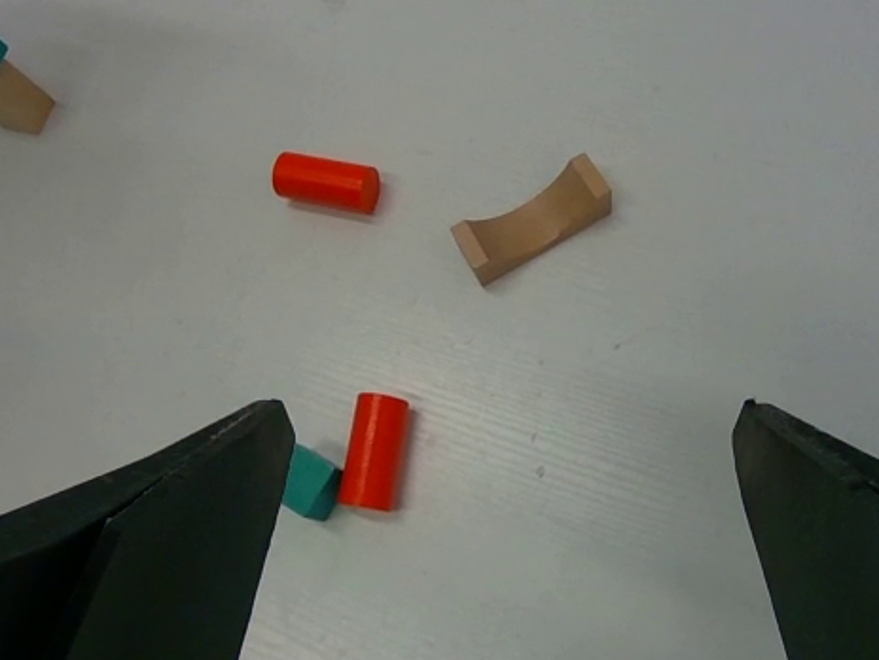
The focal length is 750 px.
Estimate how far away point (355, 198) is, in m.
0.37
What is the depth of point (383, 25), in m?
0.42
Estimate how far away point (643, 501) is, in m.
0.32
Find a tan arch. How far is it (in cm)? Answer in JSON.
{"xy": [533, 219], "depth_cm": 36.5}
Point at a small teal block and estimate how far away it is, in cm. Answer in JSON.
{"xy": [311, 482], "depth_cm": 32.1}
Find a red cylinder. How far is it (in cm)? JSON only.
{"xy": [374, 452], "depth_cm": 32.5}
